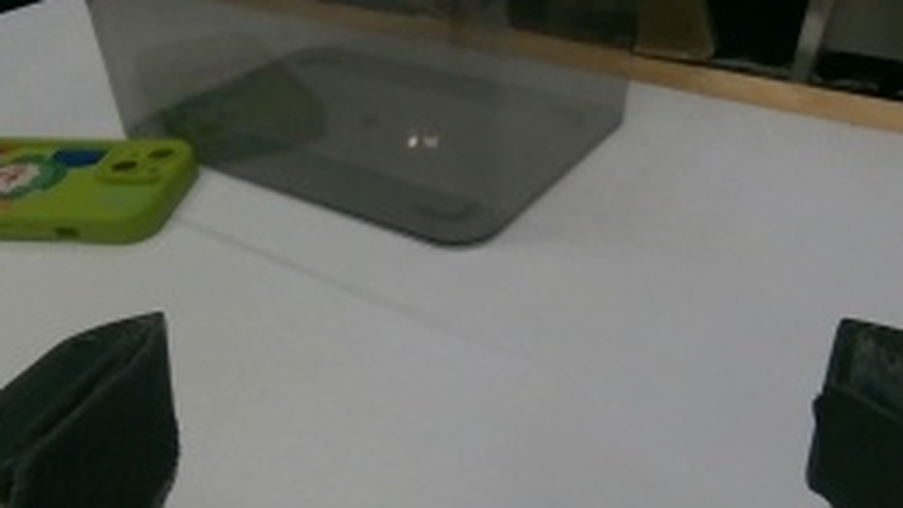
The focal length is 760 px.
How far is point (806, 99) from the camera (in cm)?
41.5
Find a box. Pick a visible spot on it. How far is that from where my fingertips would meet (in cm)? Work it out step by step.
Where the fingertips would meet: pixel (475, 358), depth ≈ 11.2 cm
Box: pixel (372, 43), depth ≈ 27.2 cm
Ahead = object depth - fingertip depth = 27.2 - 11.2 = 16.0 cm
Right of the fingertips ≈ -2.4 cm
Down from the fingertips ≈ -10.3 cm
Distance = sqrt(ahead^2 + right^2 + down^2) = sqrt(16.0^2 + (-2.4)^2 + (-10.3)^2) = 19.2 cm
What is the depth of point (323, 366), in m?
0.253
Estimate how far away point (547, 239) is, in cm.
30.9
